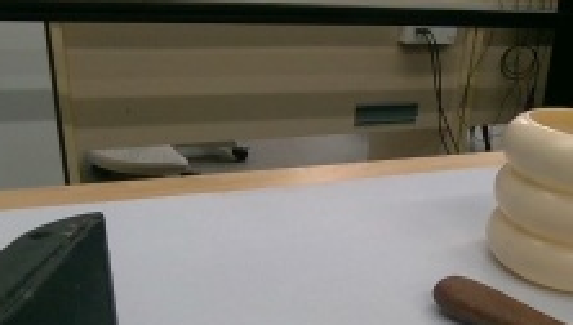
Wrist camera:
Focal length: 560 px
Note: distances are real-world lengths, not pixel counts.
point column 527, row 39 ↔ point column 158, row 153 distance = 129 cm
3D distance between point column 24, row 78 and point column 50, row 303 = 139 cm
farther item, point column 458, row 210 vs point column 527, row 39 = point column 527, row 39
depth at point column 158, row 153 = 203 cm
